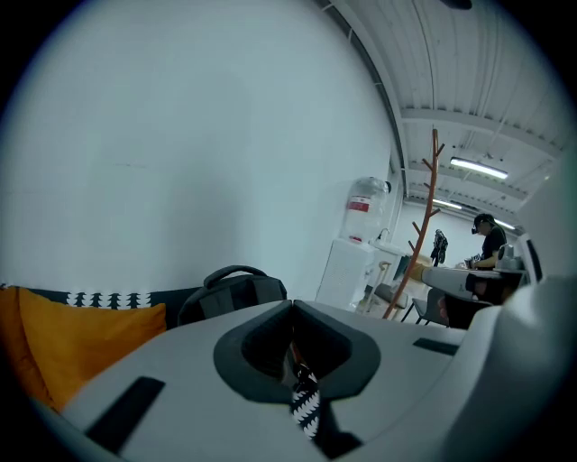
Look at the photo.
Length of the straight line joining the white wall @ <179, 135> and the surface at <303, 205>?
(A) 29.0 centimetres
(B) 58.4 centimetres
(B) 58.4 centimetres
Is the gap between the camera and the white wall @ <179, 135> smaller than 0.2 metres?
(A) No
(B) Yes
(A) No
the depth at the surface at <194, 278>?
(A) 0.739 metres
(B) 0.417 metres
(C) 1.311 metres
(B) 0.417 metres
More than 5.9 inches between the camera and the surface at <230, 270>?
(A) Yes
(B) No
(A) Yes
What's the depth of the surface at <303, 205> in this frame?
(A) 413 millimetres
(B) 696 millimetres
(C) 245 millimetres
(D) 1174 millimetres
(B) 696 millimetres
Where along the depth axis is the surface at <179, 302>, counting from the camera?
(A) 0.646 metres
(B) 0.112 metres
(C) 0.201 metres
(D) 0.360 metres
(D) 0.360 metres
